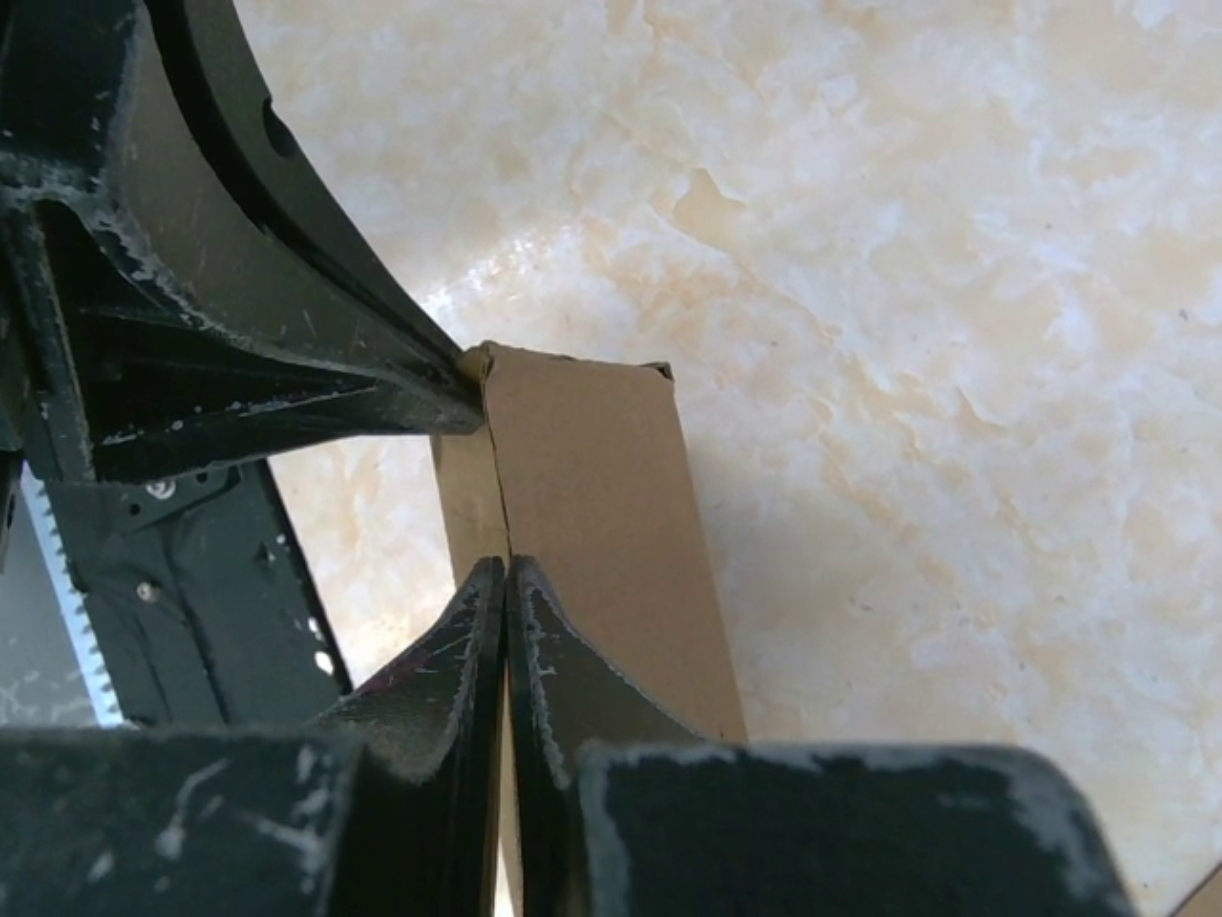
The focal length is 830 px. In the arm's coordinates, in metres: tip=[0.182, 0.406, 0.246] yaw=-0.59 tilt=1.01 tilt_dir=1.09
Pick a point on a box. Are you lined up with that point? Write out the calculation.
Box: at (566, 486)
Going straight down, the gripper lands at: (605, 575)
Gap right in the picture ≈ 0.007 m, ignoring height (the point only appears left of the landing spot because of the viewpoint)
Gap up in the picture ≈ 0.020 m
Picture right, in the arm's axes = (cos(yaw), sin(yaw)) = (cos(-0.59), sin(-0.59)) = (0.831, -0.556)
Picture up, in the arm's axes = (-sin(yaw), cos(yaw)) = (0.556, 0.831)
Move = gap right × picture right + gap up × picture up = 0.007 × (0.831, -0.556) + 0.020 × (0.556, 0.831) = (0.017, 0.013) m
Target = tip + move = (0.182, 0.406) + (0.017, 0.013) = (0.199, 0.419) m
Length of the move = √(0.017² + 0.013²) = 0.021 m
Lined up (within 0.02 m)? 0.021 ≥ 0.02, so no
